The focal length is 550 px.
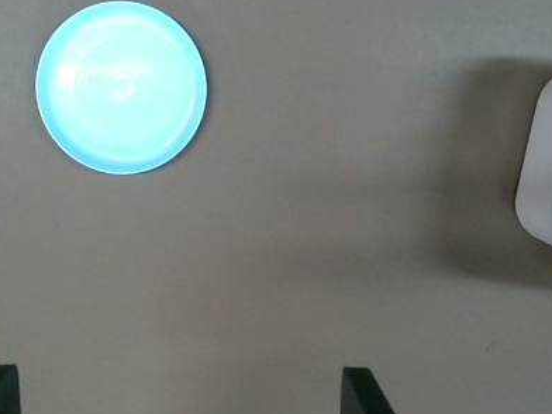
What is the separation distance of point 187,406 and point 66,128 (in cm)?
36.1

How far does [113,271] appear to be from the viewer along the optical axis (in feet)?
2.04

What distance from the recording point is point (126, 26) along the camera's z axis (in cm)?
57.3

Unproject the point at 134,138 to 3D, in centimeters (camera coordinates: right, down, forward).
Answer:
(-15.9, -7.6, 59.7)

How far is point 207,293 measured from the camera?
0.64 meters

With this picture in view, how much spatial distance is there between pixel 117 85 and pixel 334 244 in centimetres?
30.7

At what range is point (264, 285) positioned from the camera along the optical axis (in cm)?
64.7

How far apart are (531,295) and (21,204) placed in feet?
2.00

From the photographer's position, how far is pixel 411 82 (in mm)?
628

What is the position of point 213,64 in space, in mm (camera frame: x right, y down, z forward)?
(-70, -158, 598)

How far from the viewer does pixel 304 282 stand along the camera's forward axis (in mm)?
652

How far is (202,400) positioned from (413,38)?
0.49m

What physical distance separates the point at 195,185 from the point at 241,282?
127mm

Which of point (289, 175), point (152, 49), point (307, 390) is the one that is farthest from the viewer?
point (307, 390)

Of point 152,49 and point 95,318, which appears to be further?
point 95,318

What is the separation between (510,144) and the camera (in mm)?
653

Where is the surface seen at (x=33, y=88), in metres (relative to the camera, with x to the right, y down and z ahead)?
(-0.271, -0.133, 0.578)

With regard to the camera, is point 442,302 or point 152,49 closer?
point 152,49

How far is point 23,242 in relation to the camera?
23.81 inches

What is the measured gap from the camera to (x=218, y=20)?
59.1 cm

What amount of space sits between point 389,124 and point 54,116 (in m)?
0.38

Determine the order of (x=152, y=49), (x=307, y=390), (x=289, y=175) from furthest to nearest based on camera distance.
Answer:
1. (x=307, y=390)
2. (x=289, y=175)
3. (x=152, y=49)

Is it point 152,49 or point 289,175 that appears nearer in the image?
point 152,49
